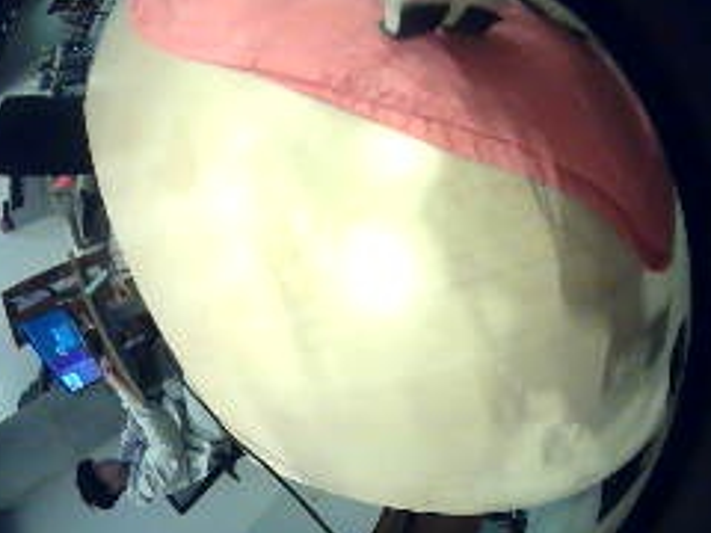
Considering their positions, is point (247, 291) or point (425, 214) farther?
point (247, 291)

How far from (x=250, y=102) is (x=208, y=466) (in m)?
1.331

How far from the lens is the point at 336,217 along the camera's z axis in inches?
3.51

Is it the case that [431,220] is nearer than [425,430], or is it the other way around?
[431,220]

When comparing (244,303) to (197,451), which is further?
(197,451)

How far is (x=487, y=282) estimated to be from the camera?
77 millimetres

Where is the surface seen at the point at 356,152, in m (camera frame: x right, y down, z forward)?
(0.002, -0.042, 0.079)

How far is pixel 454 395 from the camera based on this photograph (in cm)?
9.3

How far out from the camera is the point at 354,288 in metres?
0.096

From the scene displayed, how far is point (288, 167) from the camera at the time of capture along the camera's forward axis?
89 mm

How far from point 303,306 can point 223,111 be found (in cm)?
11.2

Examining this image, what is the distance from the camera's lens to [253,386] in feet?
0.506

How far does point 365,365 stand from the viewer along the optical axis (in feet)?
0.346

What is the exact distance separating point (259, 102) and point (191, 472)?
4.419 ft

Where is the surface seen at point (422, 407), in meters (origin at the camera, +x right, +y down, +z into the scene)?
(0.038, 0.069, 0.101)

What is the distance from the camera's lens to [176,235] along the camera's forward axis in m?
0.132

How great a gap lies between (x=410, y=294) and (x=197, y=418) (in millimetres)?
1082

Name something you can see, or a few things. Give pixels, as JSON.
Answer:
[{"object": "cloth", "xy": [410, 96]}]
